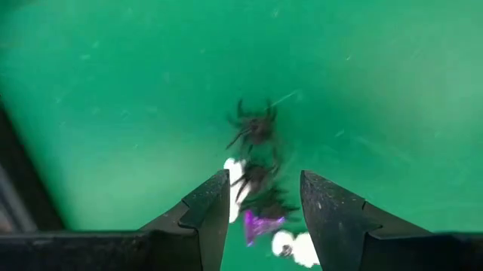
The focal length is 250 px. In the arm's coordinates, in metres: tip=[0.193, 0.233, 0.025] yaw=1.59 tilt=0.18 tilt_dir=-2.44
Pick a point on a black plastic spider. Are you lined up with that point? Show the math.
Black plastic spider: pixel (255, 125)
Going straight down, the gripper lands at: (267, 161)
Gap right in the image ≈ -0.007 m
Gap up in the image ≈ 0.020 m
Image right, in the arm's axes = (cos(yaw), sin(yaw)) = (cos(1.59), sin(1.59)) = (-0.019, 1.000)
Image up, in the arm's axes = (-sin(yaw), cos(yaw)) = (-1.000, -0.019)
Move = gap right × image right + gap up × image up = -0.007 × (-0.019, 1.000) + 0.020 × (-1.000, -0.019) = (-0.020, -0.007) m
Goal = tip + move = (0.193, 0.233) + (-0.020, -0.007) = (0.173, 0.226) m
Distance to move = √((-0.020)² + (-0.007)²) = 0.021 m
Lined up (within 0.02 m)? 0.021 ≥ 0.02, so no
